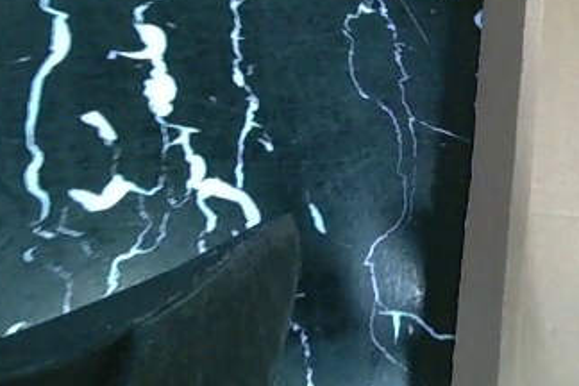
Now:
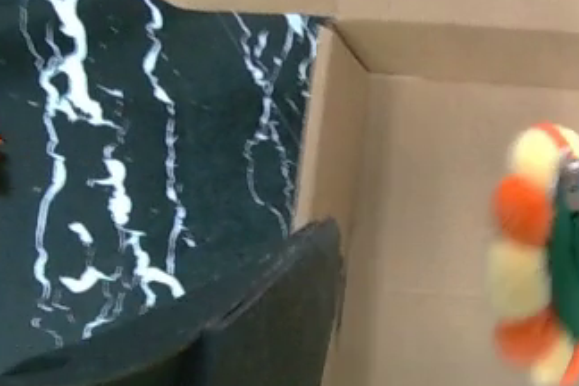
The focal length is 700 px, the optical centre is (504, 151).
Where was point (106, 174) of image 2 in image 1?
[137, 43]
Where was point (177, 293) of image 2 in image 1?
[251, 216]
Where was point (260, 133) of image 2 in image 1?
[362, 3]
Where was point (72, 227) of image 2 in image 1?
[84, 118]
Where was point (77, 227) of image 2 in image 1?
[93, 118]
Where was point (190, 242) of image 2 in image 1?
[267, 145]
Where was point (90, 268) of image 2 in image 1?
[115, 178]
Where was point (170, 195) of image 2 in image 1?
[236, 79]
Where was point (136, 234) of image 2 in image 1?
[186, 132]
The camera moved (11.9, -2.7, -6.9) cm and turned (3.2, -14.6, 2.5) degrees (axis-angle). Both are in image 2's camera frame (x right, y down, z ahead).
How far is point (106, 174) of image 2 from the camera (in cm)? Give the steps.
Match in image 1: (137, 43)
Lens distortion: small
Corrected for the turn = (137, 43) rotated by (-3.2, 14.6, -2.5) degrees = (340, 102)
Disparity in x = 340 - 106 = 234 px
Pixels from centre = 340 - 504 = -164 px
Depth = (focal length * move right - pixels from centre * move ahead) / disparity = (700 * 11.9 - (-164) * (-6.9)) / 234 = (8330 - 1131.6) / 234 = 7198.4 / 234 = 30.8 cm
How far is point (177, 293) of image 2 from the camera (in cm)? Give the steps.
Match in image 1: (251, 216)
Lens distortion: small
Corrected for the turn = (251, 216) rotated by (-3.2, 14.6, -2.5) degrees = (442, 258)
Disparity in x = 442 - 177 = 265 px
Pixels from centre = 442 - 504 = -62 px
Depth = (focal length * move right - pixels from centre * move ahead) / disparity = (700 * 11.9 - (-62) * (-6.9)) / 265 = (8330 - 427.8) / 265 = 7902.2 / 265 = 29.8 cm
